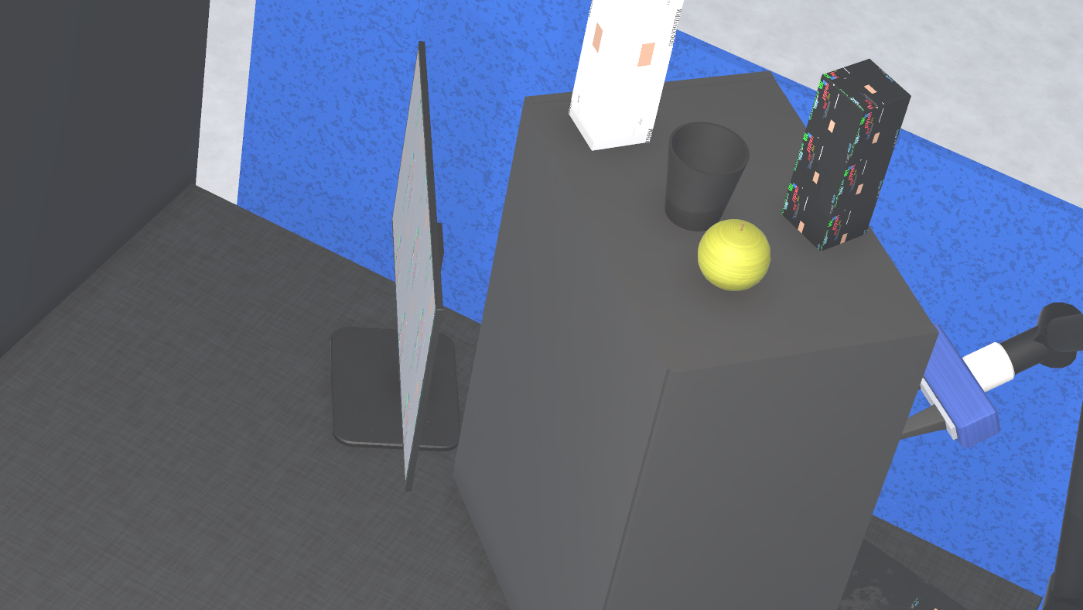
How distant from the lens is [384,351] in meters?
3.330

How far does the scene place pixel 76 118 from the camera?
10.250ft

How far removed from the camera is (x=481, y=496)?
10.154 feet

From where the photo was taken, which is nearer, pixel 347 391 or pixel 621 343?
pixel 621 343

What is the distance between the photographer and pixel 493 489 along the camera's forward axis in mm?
3049

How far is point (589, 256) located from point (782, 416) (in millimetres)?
270

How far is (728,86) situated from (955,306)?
556 millimetres

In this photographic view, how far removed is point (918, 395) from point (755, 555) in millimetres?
655

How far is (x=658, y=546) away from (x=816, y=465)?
0.194 meters

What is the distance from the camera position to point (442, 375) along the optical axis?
331.4cm

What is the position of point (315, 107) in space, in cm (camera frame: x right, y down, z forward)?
(-33.1, -28.8, 357.7)

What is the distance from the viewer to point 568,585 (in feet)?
9.313

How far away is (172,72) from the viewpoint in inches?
130.65

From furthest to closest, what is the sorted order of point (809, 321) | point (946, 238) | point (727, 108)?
point (946, 238) → point (727, 108) → point (809, 321)

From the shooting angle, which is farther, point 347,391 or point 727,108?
point 347,391

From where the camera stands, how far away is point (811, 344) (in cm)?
255.0

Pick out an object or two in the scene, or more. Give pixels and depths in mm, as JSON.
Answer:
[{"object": "monitor", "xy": [404, 354], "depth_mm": 3146}, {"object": "cup", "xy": [702, 173], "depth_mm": 2582}]

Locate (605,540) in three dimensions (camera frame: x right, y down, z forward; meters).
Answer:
(0.071, 0.261, 2.712)
